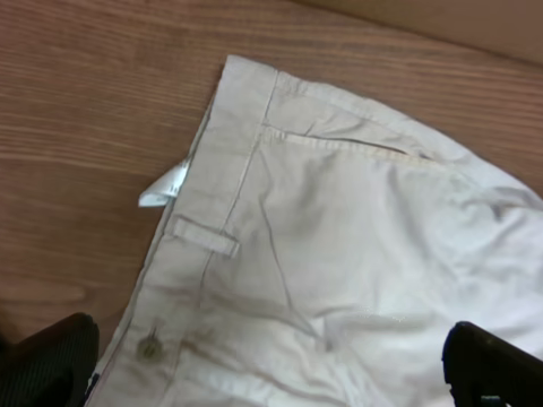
Prompt: distance from camera to pixel 1,162 in m? Tell me briefly.
Response: Close to 0.266 m.

Prompt: I want to know how far pixel 286,346 is from the camera. Answer in m. Tell me briefly.
Response: I'd say 0.273 m.

Prompt: Estimate depth: pixel 39,214. Answer in m. Tell me briefly.
Response: That's 0.268 m.

Prompt: What's the depth of pixel 338,315 in this frame in m? Tell me briefly.
Response: It's roughly 0.288 m from the lens.

Prompt: What is the distance between the camera and pixel 342,369 in m? Tell me briefly.
Response: 0.274 m, roughly.

Prompt: What's the depth to pixel 434,388 in m? Tell me briefly.
Response: It's 0.282 m away.

Prompt: Depth reading at pixel 167,165 in m? Tell me briefly.
Response: About 0.282 m from the camera.

Prompt: what is distance between pixel 434,388 and pixel 39,214
Answer in m. Tell me briefly.
Response: Roughly 0.327 m.

